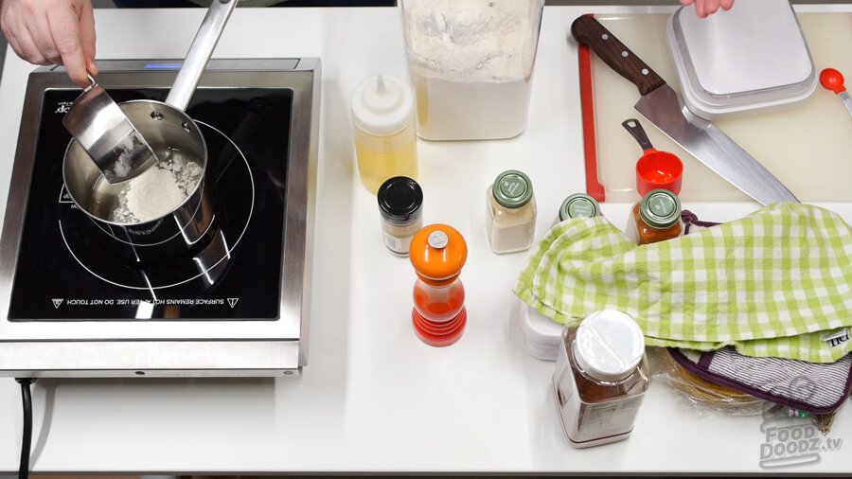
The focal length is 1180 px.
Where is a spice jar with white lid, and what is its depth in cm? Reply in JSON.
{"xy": [600, 379], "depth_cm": 104.1}
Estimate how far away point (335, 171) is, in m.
1.329
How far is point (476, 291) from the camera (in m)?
1.263
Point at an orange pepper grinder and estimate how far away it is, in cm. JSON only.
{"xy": [438, 284], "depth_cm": 114.0}
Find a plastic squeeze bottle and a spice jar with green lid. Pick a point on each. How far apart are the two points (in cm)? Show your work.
Plastic squeeze bottle: at (384, 130), depth ≈ 119.7 cm
Spice jar with green lid: at (511, 212), depth ≈ 120.8 cm
Offset across the image ≈ 15.4 cm
Depth offset = 120.8 − 119.7 = 1.1 cm
Distance = √(offset across the image² + depth offset²) = √(15.4² + 1.1²) = 15.4 cm
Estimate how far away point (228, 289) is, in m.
1.197
